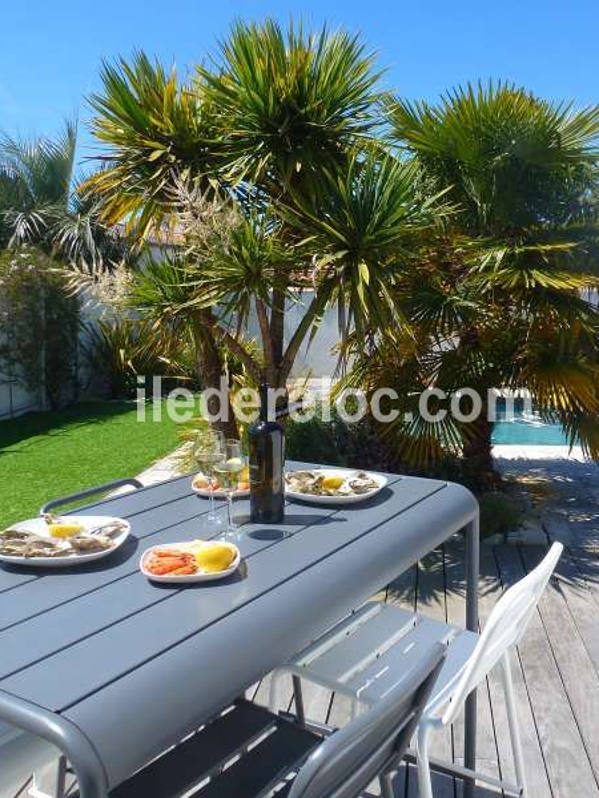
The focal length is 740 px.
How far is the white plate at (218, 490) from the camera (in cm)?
233.6
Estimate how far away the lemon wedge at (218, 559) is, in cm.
165.7
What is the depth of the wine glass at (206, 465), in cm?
195.1
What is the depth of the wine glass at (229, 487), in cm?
194.1
